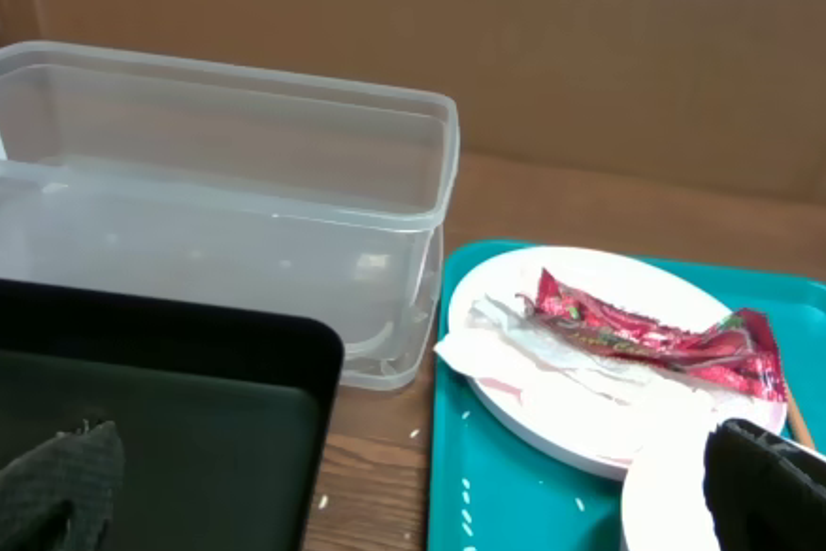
<question>Estimate the straight-line distance from the gripper tips to the red shiny snack wrapper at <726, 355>. (Unit: mm)</question>
<answer>about 264 millimeters</answer>
<question>Estimate the straight-line distance from the gripper tips to the plate at <551, 419>. (Unit: mm)</question>
<answer>about 215 millimeters</answer>
